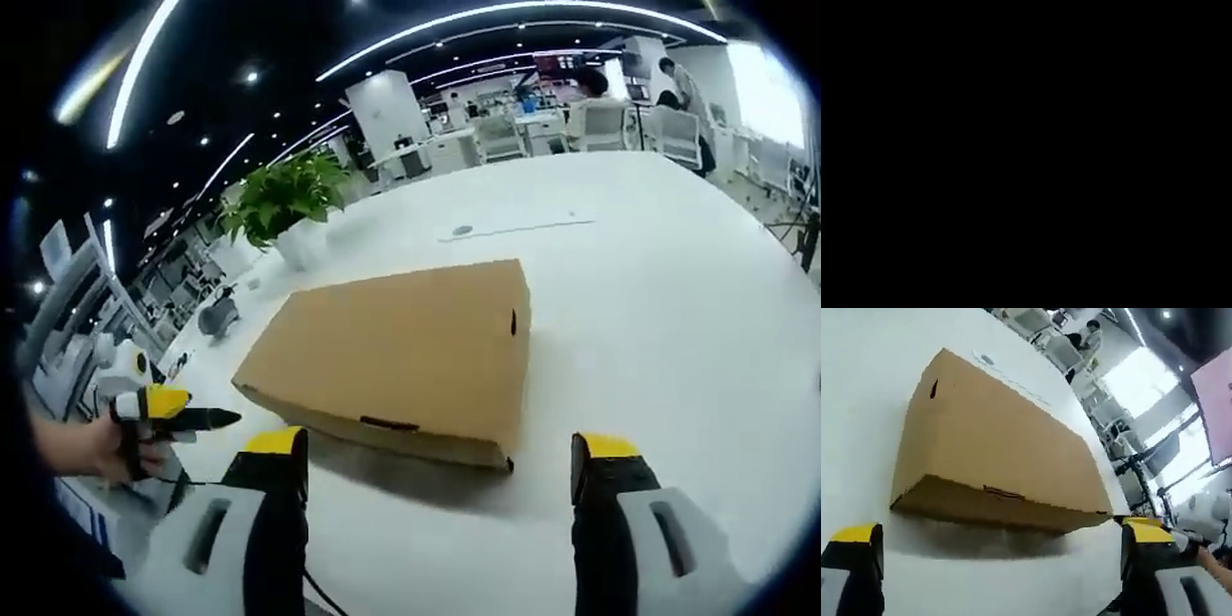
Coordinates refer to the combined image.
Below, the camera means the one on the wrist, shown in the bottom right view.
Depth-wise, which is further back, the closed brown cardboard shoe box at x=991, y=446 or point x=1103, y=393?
point x=1103, y=393

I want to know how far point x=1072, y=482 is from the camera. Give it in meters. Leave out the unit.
0.247

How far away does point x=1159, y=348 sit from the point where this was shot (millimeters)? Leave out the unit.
4198

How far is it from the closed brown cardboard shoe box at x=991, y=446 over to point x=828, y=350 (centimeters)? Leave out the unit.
25.1

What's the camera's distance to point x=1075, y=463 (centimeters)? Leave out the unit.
28.8

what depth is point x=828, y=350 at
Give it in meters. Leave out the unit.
0.150

